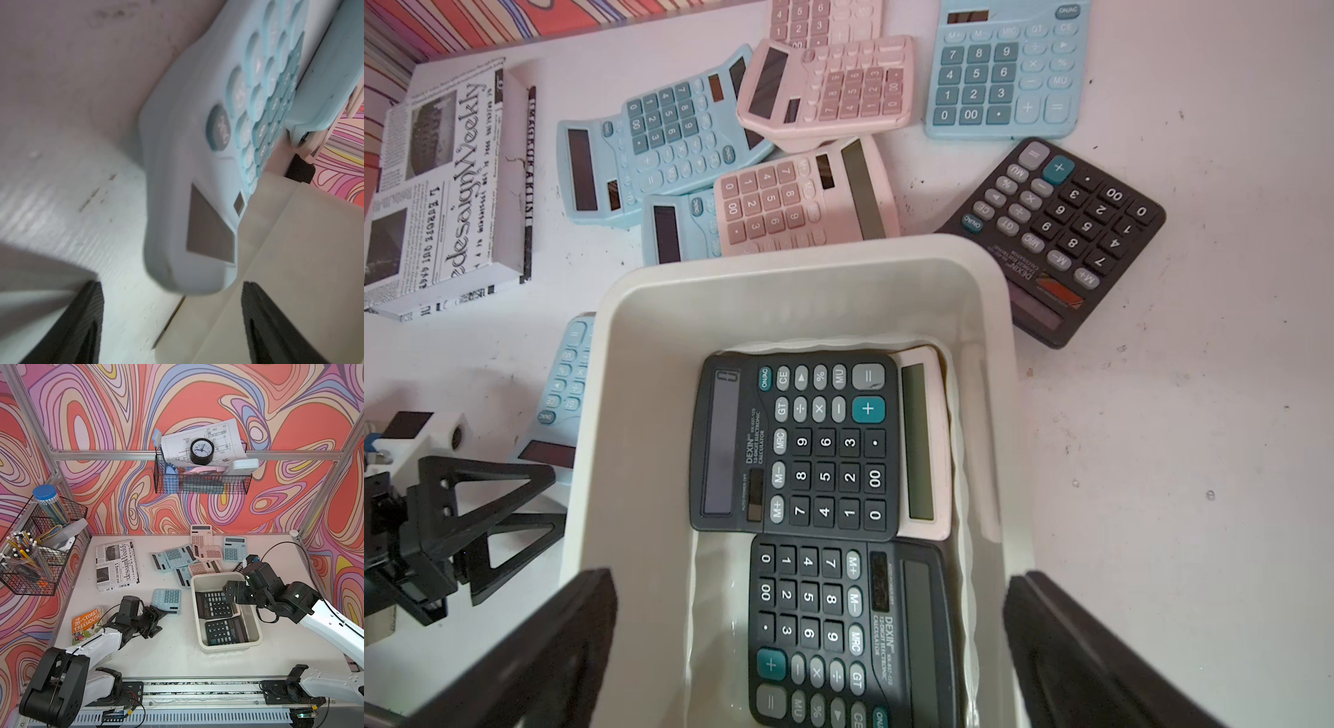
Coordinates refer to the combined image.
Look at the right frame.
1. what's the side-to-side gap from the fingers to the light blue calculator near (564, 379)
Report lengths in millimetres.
Left by 239 millimetres.
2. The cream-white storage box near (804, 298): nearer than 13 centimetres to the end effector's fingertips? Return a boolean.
False
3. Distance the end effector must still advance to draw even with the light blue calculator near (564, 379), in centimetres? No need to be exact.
Approx. 27 centimetres.
